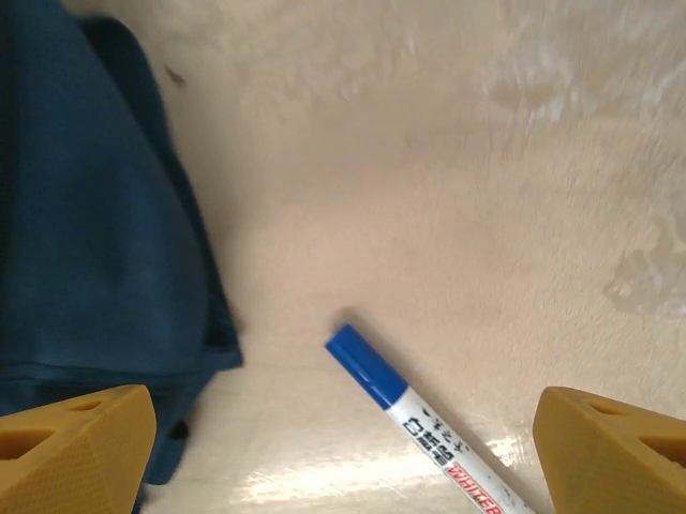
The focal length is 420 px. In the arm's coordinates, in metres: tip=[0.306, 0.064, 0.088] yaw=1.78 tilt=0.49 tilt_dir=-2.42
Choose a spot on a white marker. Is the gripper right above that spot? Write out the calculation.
White marker: pixel (422, 419)
Where the gripper would land: (396, 340)
Offset right in the image ≈ 0.011 m
Offset up in the image ≈ -0.026 m
Image right, in the arm's axes = (cos(yaw), sin(yaw)) = (cos(1.78), sin(1.78)) = (-0.208, 0.978)
Image up, in the arm's axes = (-sin(yaw), cos(yaw)) = (-0.978, -0.208)
Move = offset right · image right + offset up · image up = 0.011 · (-0.208, 0.978) + (-0.026) · (-0.978, -0.208) = (0.023, 0.016) m
New position = tip + move = (0.306, 0.064) + (0.023, 0.016) = (0.329, 0.080) m
Distance to move = √(0.023² + 0.016²) = 0.028 m
Lined up (within 0.02 m)? 0.028 ≥ 0.02, so no
